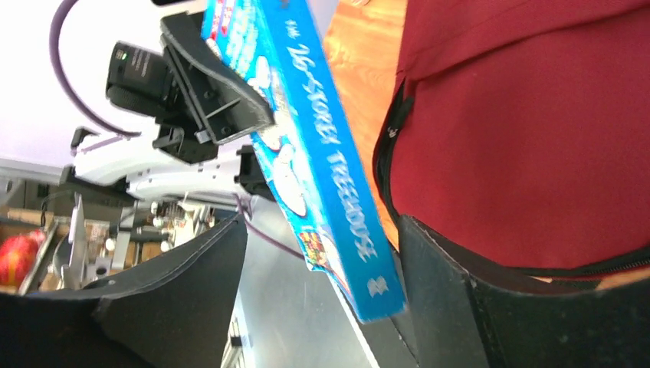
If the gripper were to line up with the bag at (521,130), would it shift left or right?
right
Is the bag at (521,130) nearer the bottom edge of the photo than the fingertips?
no
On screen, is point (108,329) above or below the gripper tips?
below
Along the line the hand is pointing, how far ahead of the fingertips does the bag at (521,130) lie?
9 centimetres
